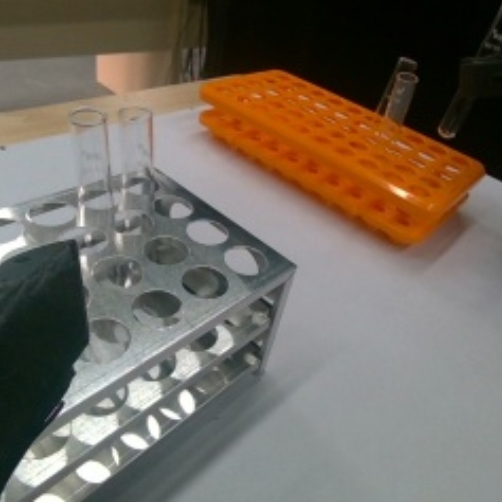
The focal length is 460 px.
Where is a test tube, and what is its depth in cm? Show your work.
Location: (90, 138)
Endpoints: (86, 106), (95, 210)
Size in the image = sqrt((95 - 86)^2 + (210 - 106)^2) = 104 px
Physical size: about 4.5 cm
Distance = focal length * physical size / size in the image = 460 * 4.5 / 104 = 19.9 cm
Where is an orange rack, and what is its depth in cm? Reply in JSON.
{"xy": [386, 174], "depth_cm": 35.3}
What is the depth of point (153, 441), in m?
0.188
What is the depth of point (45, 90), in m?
2.080
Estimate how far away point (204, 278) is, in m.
0.188
